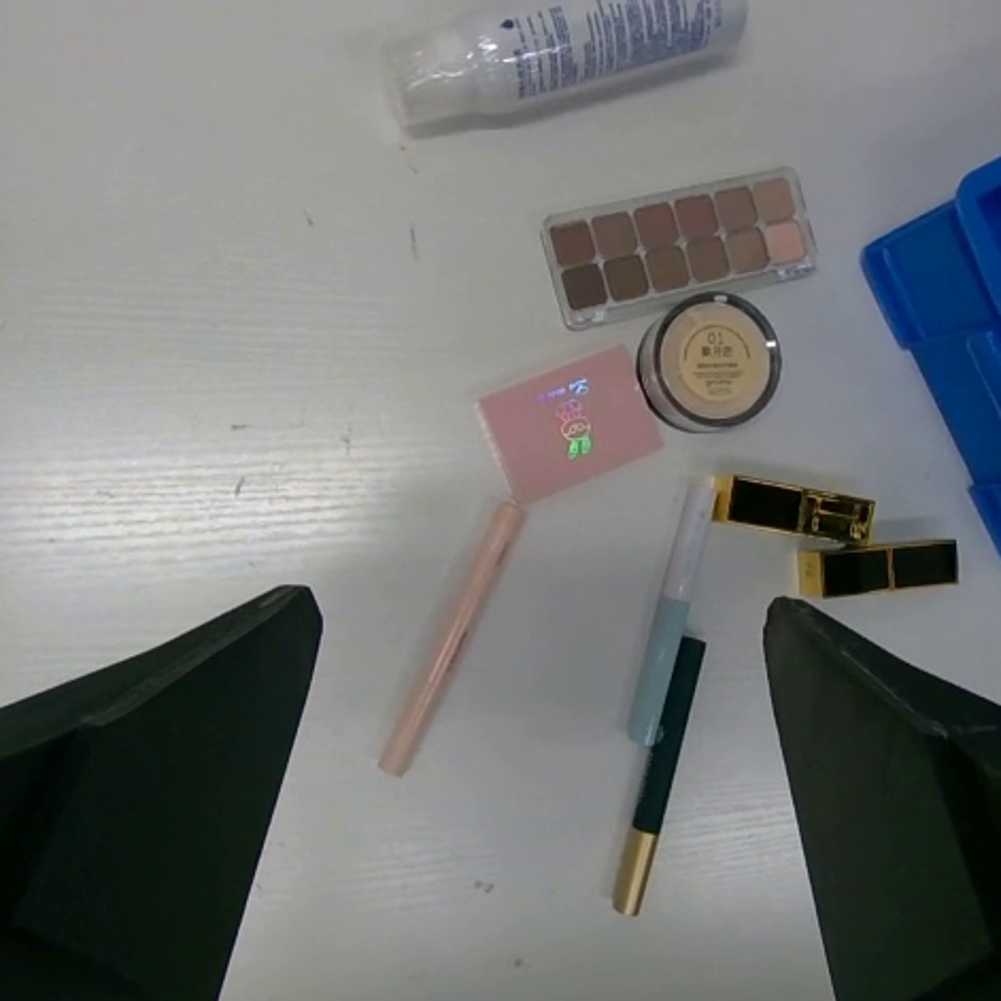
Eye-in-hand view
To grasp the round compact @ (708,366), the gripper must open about 66 millimeters.
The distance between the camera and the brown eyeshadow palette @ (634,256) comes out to 392 millimeters.
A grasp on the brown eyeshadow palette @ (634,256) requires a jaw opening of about 50 millimeters.
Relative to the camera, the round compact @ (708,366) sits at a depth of 378 millimeters.
